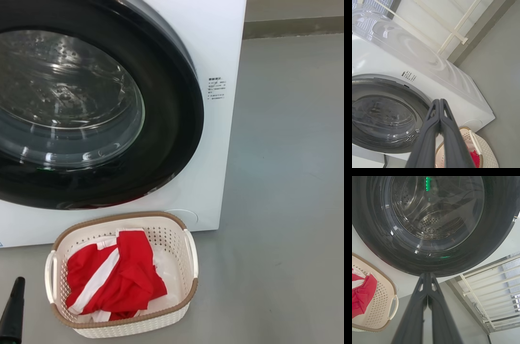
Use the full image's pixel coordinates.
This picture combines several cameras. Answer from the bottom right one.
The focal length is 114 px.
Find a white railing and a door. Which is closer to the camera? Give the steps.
White railing: at (502, 287), depth ≈ 161.6 cm
Door: at (371, 234), depth ≈ 37.9 cm
Depths: 37.9 < 161.6
Closer: door
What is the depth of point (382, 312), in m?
0.45
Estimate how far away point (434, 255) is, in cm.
42.8
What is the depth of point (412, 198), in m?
0.39
